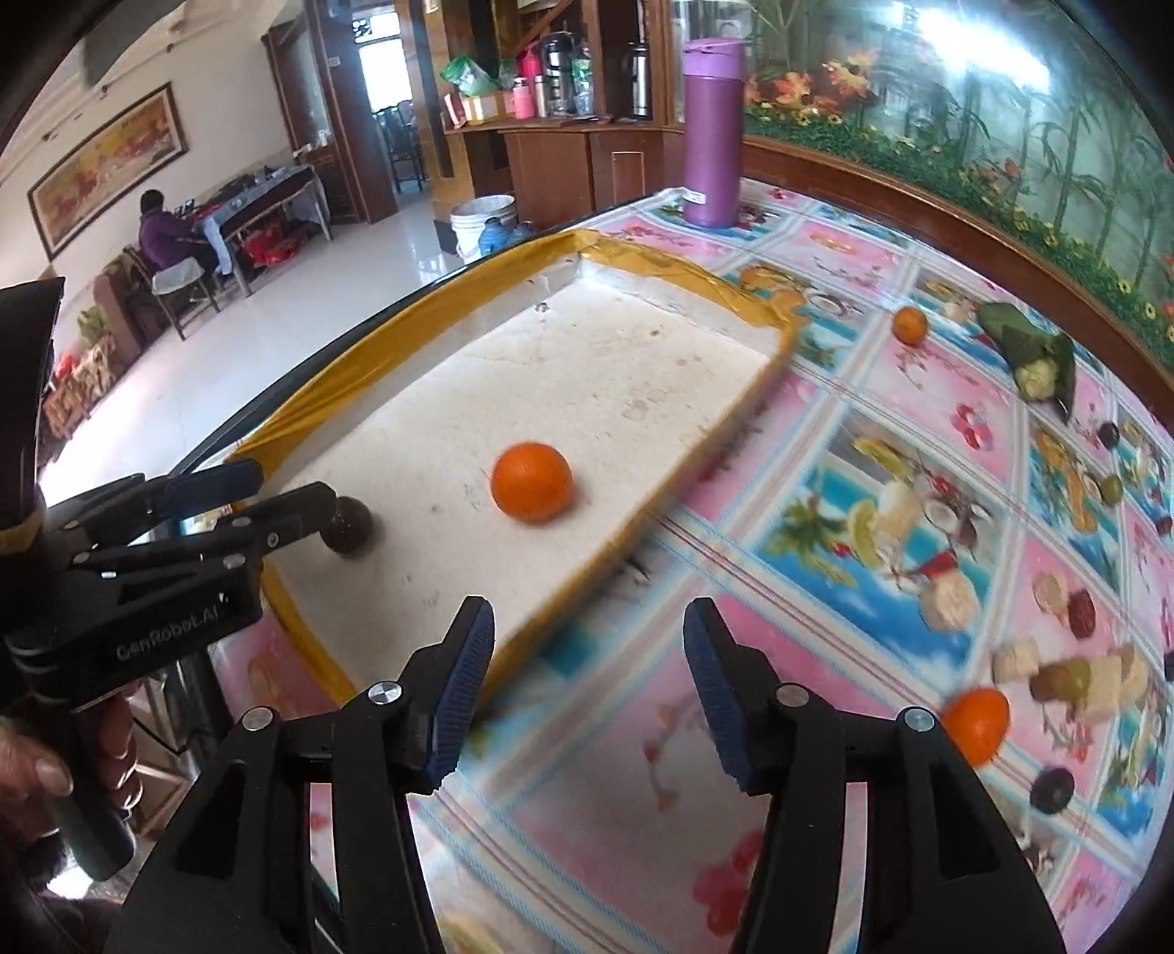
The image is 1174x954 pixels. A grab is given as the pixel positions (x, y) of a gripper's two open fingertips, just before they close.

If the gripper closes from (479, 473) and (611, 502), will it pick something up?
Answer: Yes

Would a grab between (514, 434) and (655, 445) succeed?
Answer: No

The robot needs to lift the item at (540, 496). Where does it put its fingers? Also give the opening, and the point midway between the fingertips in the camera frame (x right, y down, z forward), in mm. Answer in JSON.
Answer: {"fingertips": [[500, 554], [568, 454]], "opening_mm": 60, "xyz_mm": [-21, 5, 201]}

